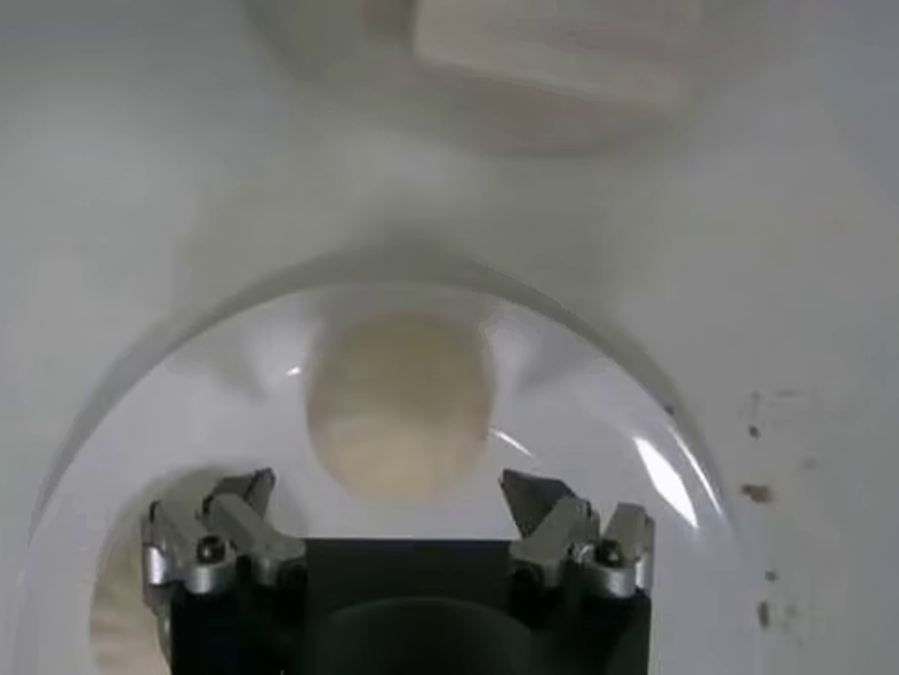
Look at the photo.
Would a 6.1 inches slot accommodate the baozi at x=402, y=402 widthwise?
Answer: yes
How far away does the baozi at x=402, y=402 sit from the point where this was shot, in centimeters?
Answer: ~25.1 centimeters
